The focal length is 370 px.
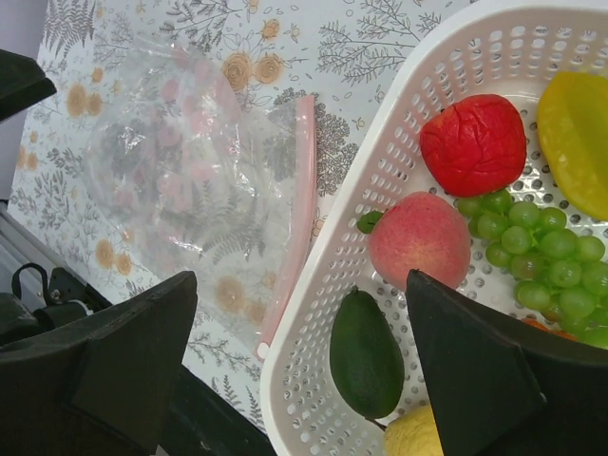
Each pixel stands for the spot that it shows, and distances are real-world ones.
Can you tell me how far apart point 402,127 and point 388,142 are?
1.5 cm

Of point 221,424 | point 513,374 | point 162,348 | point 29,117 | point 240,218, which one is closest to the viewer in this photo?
point 513,374

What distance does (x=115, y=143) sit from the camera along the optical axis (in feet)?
1.589

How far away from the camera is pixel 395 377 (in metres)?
0.281

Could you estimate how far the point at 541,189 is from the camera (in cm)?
26.6

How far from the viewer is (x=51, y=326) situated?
458mm

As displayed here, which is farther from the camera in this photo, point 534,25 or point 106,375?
point 534,25

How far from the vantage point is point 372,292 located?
1.082ft

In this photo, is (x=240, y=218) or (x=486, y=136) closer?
(x=486, y=136)

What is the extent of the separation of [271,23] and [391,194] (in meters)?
0.220

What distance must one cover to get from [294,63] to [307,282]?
221 mm

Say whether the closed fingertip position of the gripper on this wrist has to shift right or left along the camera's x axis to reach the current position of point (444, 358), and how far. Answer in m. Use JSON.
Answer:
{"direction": "right", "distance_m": 0.042}

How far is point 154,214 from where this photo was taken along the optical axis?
456 millimetres

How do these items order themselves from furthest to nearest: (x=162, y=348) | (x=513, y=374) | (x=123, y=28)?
(x=123, y=28) > (x=162, y=348) > (x=513, y=374)

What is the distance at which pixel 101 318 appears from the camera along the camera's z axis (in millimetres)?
94

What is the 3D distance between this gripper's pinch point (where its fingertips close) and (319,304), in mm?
146

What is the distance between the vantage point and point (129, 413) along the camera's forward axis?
0.305ft

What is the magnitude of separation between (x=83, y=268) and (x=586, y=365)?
0.595 meters

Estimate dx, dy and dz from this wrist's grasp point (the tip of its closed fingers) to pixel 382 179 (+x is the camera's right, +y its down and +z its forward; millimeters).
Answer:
(57, -57, 118)

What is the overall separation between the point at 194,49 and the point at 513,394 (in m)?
0.448

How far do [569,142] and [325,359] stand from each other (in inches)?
9.82

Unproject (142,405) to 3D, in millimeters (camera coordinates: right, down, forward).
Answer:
(-44, 47, 100)

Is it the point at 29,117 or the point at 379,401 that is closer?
the point at 379,401

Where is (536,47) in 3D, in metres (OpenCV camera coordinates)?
(0.142, -0.113, 0.225)

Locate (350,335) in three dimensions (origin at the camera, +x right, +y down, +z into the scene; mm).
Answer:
(36, 80, 290)

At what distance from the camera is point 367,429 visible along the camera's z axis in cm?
31.8

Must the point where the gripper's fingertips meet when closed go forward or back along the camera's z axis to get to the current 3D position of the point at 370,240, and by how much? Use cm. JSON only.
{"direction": "forward", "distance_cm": 12.0}
